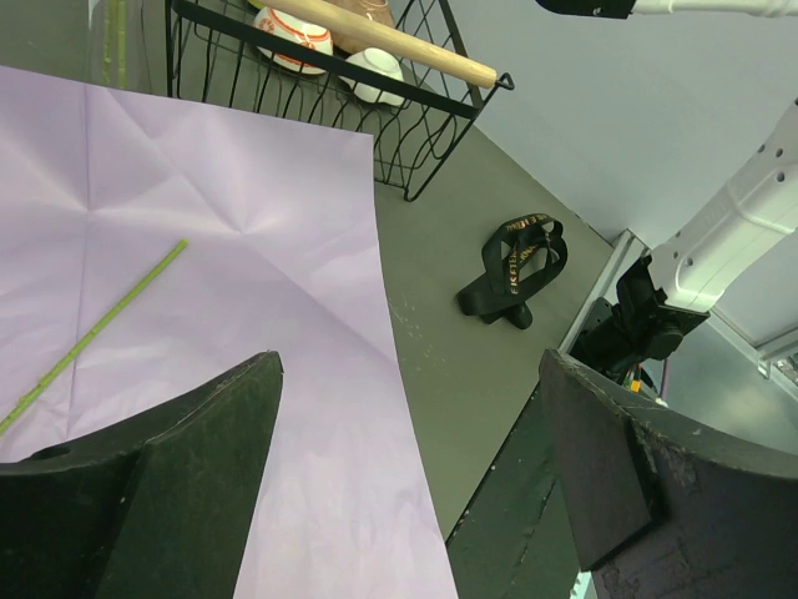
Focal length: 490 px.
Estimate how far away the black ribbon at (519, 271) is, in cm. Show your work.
Actual span ≈ 9.3 cm
Endpoints: (482, 250), (544, 286)
Span in pixels = √((544 − 482)² + (286 − 250)²) = 72 px
Distance = focal length × actual span / span in pixels = 490 × 9.3 / 72 = 63.3 cm
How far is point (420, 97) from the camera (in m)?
0.475
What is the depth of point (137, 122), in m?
0.412
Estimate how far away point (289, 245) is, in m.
0.495
